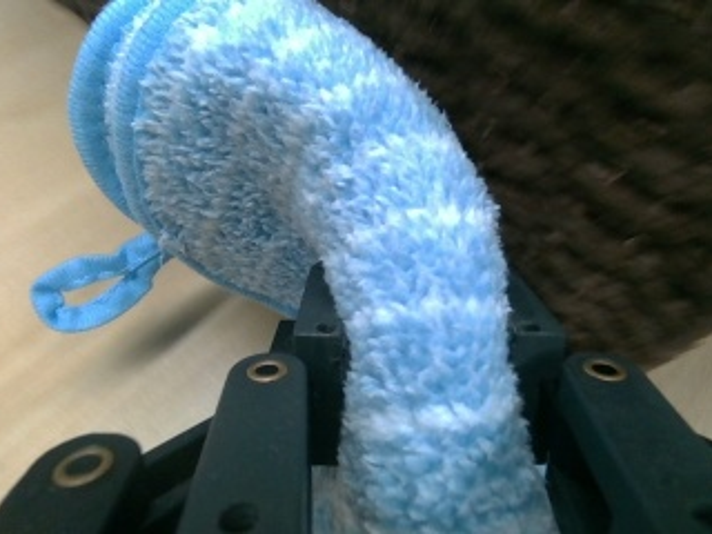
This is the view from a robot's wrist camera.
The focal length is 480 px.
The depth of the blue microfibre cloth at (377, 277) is 3 inches.
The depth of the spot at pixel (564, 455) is 3 inches.
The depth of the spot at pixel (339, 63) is 3 inches.
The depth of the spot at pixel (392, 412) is 3 inches.
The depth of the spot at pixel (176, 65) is 3 inches.
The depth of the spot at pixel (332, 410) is 3 inches.
